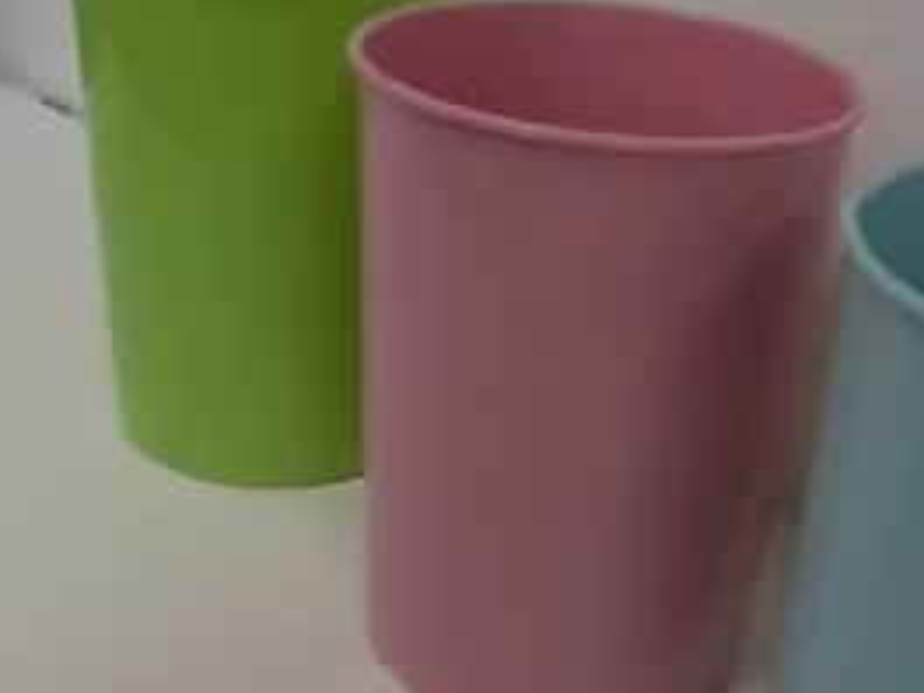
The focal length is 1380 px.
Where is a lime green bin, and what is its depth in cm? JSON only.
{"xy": [222, 117], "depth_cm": 52.1}
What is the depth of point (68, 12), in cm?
93.5
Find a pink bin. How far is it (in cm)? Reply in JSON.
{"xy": [589, 306], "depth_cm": 39.6}
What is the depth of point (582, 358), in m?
0.41
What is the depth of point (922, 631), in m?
0.32
